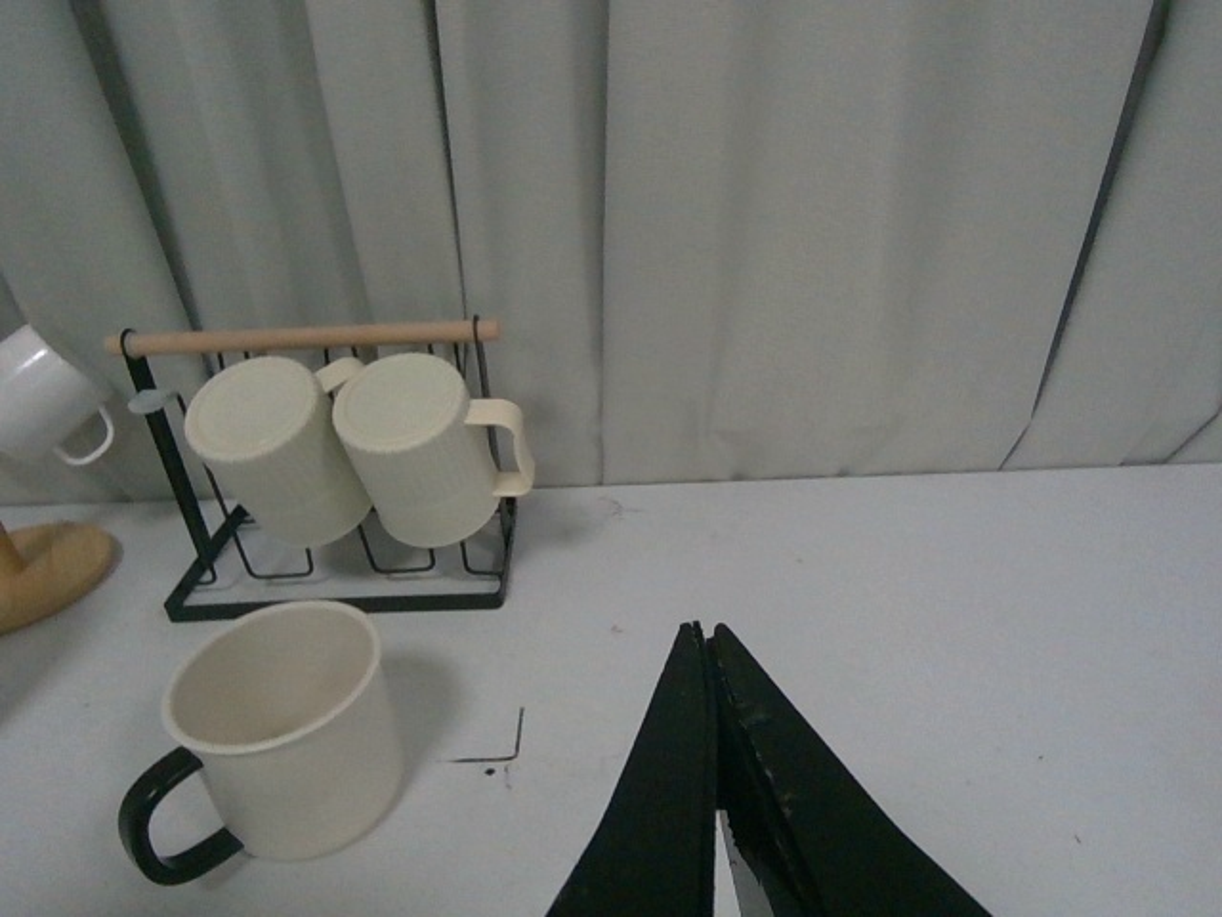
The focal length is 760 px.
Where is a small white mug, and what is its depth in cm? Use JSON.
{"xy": [48, 396], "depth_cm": 48.2}
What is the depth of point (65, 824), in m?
0.381
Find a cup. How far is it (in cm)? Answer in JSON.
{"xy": [277, 707], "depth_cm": 39.9}
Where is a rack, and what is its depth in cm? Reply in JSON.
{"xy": [405, 583], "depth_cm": 53.1}
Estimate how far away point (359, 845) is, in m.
0.365
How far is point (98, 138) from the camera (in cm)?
46.1
